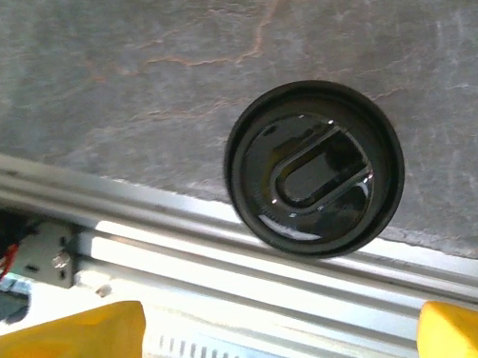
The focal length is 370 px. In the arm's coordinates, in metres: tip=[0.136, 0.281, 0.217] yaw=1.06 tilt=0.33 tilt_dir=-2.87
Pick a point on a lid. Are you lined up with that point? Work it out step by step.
Lid: pixel (313, 163)
Going straight down, the gripper lands at: (324, 218)
Offset right in the image ≈ -0.005 m
Offset up in the image ≈ 0.026 m
Image right, in the arm's axes = (cos(yaw), sin(yaw)) = (cos(1.06), sin(1.06)) = (0.489, 0.872)
Image up, in the arm's axes = (-sin(yaw), cos(yaw)) = (-0.872, 0.489)
Move = offset right × image right + offset up × image up = -0.005 × (0.489, 0.872) + 0.026 × (-0.872, 0.489) = (-0.025, 0.008) m
Goal = tip + move = (0.136, 0.281) + (-0.025, 0.008) = (0.111, 0.289) m
Distance to move = √((-0.025)² + 0.008²) = 0.026 m
Lined up (within 0.02 m)? 0.026 ≥ 0.02, so no
